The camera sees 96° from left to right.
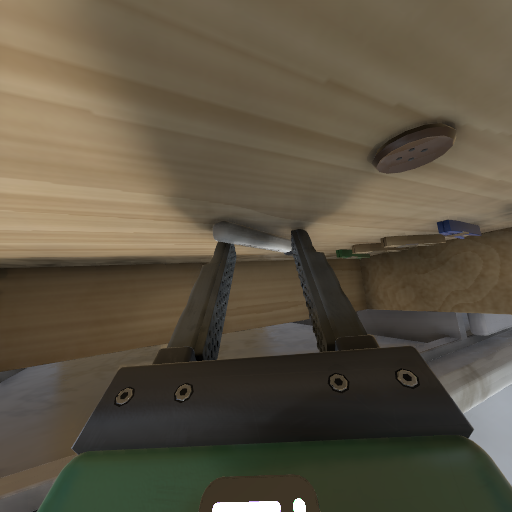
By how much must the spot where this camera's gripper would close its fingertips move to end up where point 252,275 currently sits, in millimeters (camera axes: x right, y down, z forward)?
(-10, 37, 159)

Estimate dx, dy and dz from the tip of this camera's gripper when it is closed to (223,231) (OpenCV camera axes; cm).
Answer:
(-2.4, -0.5, -3.5)

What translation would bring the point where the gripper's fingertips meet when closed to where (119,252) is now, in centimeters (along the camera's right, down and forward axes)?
(-12.3, 0.6, 2.9)

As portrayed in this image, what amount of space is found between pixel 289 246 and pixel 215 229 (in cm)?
8.1

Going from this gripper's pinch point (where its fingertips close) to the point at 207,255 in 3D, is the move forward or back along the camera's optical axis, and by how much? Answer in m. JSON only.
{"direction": "forward", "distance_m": 0.084}

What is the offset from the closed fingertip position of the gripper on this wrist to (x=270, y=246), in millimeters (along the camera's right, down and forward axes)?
(6, 2, 5)

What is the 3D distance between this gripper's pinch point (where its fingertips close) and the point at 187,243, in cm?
6.4

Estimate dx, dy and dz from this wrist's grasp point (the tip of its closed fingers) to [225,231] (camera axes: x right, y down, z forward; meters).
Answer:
(-0.023, -0.005, -0.035)

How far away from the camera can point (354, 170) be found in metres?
0.09

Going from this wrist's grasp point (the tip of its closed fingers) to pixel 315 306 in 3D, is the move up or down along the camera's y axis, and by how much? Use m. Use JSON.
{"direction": "down", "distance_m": 0.029}

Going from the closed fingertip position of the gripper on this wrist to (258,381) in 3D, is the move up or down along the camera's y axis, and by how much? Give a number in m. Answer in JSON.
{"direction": "down", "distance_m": 0.039}

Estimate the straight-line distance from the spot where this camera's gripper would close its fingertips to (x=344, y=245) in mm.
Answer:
142

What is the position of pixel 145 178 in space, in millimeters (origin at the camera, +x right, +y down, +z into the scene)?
(-40, -28, 82)

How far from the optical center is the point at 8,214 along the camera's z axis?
0.333ft

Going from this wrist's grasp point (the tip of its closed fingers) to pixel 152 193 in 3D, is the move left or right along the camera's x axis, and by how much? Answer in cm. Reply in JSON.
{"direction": "left", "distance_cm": 4.8}

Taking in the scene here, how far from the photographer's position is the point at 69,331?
0.23m

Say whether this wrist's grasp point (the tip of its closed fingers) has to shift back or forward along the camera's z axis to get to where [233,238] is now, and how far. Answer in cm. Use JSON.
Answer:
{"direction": "back", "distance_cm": 2.9}

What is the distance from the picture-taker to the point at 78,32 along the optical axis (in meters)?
0.04
